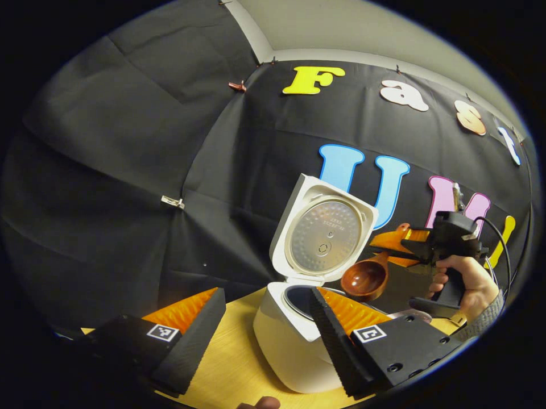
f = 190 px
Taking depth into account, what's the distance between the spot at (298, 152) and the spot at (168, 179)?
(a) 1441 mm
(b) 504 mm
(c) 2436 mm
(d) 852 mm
(b)
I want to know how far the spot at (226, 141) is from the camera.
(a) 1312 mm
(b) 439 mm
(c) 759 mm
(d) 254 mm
(c)
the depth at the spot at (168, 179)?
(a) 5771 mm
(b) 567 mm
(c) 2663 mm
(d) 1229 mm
(b)
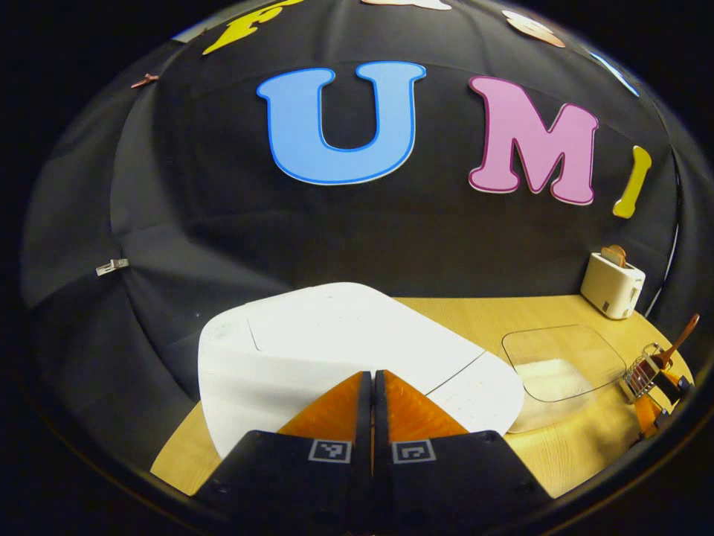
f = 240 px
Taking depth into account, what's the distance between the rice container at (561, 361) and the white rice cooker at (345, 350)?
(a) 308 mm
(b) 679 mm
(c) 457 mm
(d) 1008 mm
(c)
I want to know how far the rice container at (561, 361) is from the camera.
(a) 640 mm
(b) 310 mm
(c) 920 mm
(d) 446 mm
(b)
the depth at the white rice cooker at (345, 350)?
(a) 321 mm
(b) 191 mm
(b)
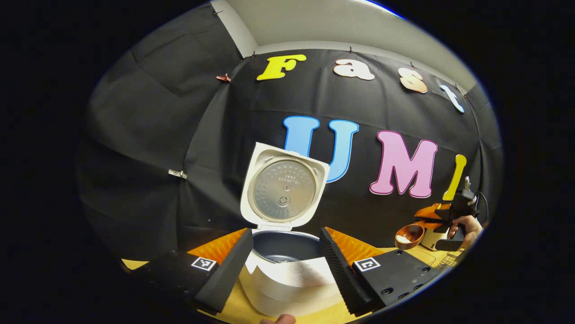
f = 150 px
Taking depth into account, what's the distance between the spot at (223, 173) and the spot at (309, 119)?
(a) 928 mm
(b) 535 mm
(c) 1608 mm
(b)
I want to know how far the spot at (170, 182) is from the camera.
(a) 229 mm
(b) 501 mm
(b)
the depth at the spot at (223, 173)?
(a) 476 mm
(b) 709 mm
(b)
